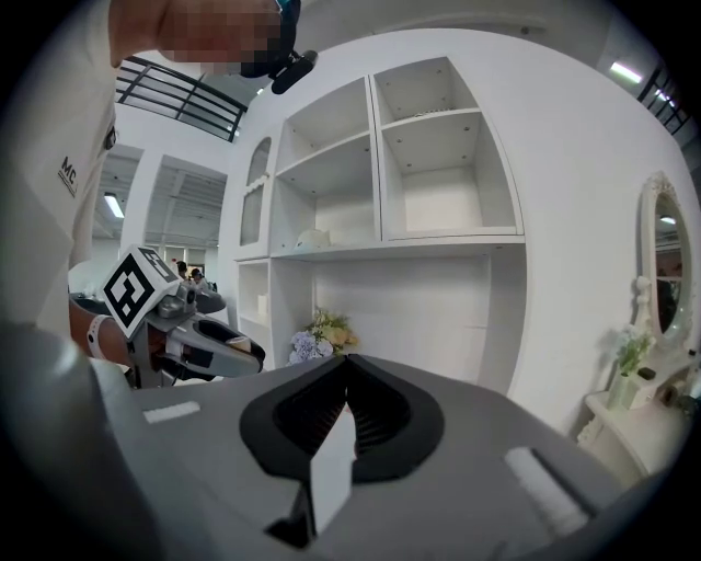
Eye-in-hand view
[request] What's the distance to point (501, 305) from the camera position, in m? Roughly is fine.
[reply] ~0.33m
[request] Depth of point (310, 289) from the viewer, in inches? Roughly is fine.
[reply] ~29in
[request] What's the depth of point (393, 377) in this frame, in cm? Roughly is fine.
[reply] ~8cm
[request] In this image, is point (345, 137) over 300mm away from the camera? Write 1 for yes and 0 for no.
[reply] 1
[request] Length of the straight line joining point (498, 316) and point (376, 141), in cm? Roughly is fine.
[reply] ~55cm
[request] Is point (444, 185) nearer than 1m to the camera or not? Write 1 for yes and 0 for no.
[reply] 1
